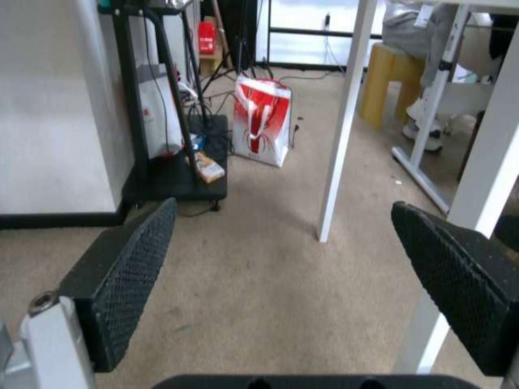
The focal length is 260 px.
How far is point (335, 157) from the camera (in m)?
0.867
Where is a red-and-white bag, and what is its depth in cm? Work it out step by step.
Pixel: (262, 101)
Endpoints: (234, 120), (289, 123)
Size in pixels = sqrt((289 - 234)^2 + (123 - 120)^2) = 55 px
True size: about 29.0 cm
Distance from the camera = focal length * true size / size in pixels = 260 * 29.0 / 55 = 137.1 cm
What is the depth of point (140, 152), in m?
1.031
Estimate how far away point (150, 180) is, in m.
1.105
